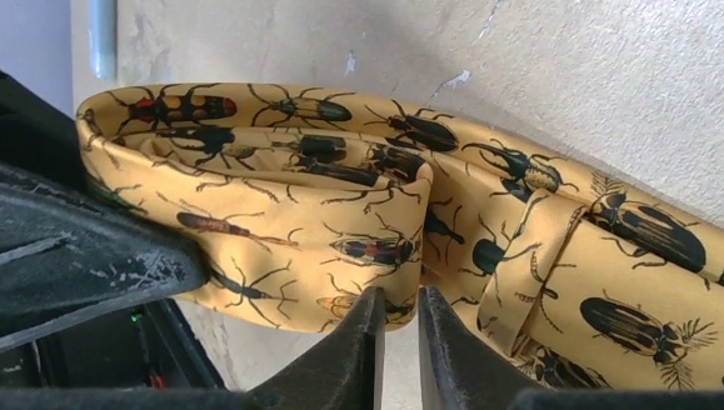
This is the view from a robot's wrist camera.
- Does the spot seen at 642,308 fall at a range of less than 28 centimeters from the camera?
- yep
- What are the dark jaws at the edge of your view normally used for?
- Gripping and holding objects
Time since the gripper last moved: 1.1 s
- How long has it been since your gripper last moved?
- 1.1 seconds
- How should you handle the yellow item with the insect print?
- Grip it gently and move it slowly so the soft folds don't snag or come undone.
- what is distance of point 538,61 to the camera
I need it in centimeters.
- about 14.1 centimeters
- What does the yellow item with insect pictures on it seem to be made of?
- Smooth, thin fabric
